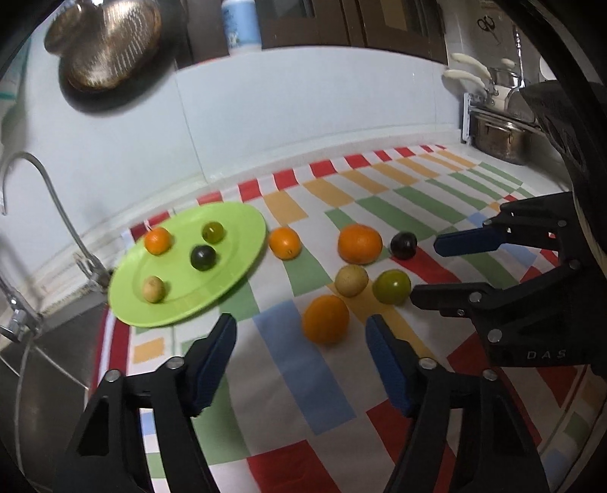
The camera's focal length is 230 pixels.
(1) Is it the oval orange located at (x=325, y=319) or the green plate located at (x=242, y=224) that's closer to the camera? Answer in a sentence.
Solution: Out of the oval orange located at (x=325, y=319) and the green plate located at (x=242, y=224), closest to the camera is the oval orange.
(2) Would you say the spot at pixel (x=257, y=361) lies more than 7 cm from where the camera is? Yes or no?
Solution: Yes.
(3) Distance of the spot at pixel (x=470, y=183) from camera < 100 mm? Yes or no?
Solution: No.
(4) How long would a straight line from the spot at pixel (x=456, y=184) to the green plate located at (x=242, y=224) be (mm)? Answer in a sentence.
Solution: The 3D distance between the spot at pixel (x=456, y=184) and the green plate located at (x=242, y=224) comes to 347 mm.
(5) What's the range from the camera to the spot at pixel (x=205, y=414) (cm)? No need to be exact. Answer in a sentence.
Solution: The distance between the lens and the spot at pixel (x=205, y=414) is 12 cm.
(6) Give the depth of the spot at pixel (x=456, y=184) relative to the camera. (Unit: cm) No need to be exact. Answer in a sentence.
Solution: Relative to the camera, the spot at pixel (x=456, y=184) sits at a depth of 32 cm.
